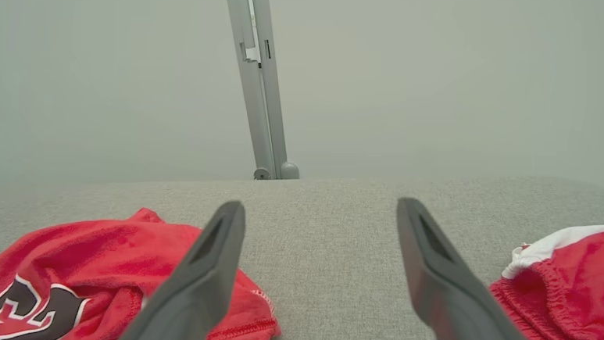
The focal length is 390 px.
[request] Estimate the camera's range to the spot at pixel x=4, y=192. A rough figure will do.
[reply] 56 centimetres
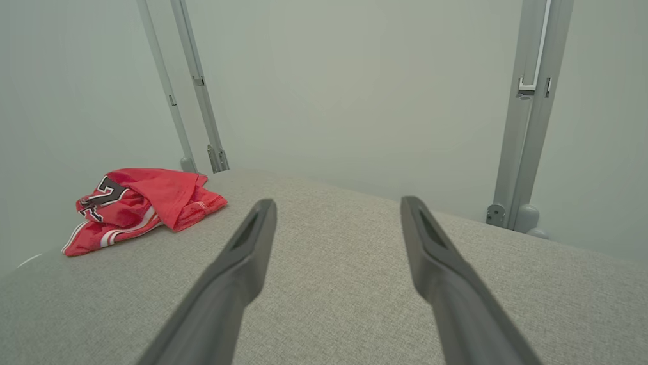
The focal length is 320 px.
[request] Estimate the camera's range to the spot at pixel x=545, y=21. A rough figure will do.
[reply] 52 centimetres
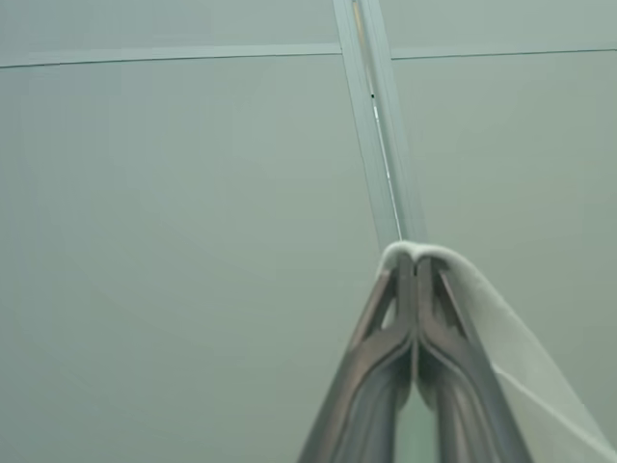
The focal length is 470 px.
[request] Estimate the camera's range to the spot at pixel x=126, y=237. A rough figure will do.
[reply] 64 centimetres
